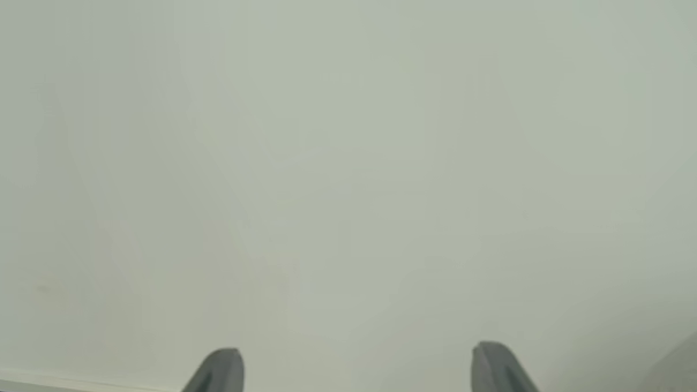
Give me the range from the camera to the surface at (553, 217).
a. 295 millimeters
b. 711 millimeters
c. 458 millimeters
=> c
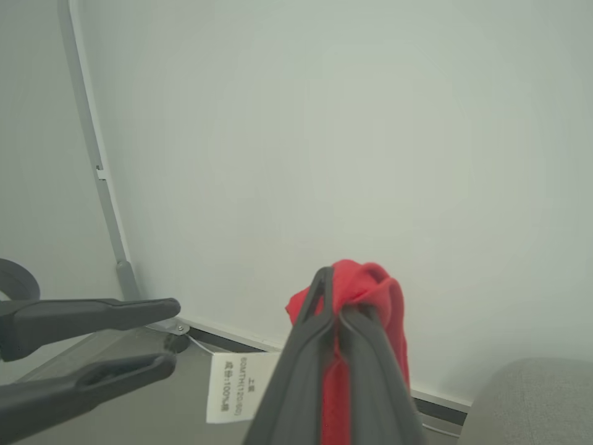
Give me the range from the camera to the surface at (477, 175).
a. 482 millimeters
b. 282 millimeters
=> a
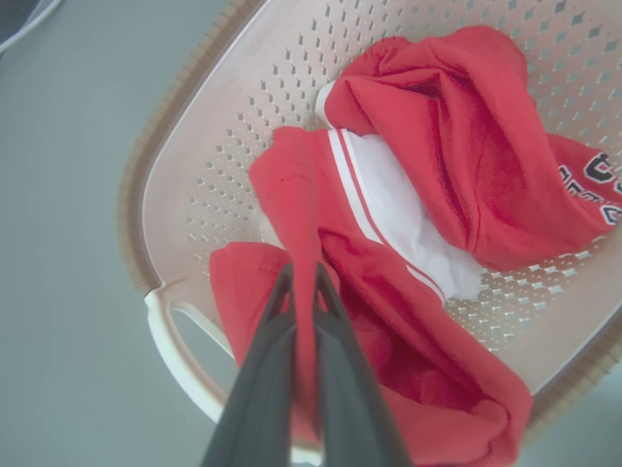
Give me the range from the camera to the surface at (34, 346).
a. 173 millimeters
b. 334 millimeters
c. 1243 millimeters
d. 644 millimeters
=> b
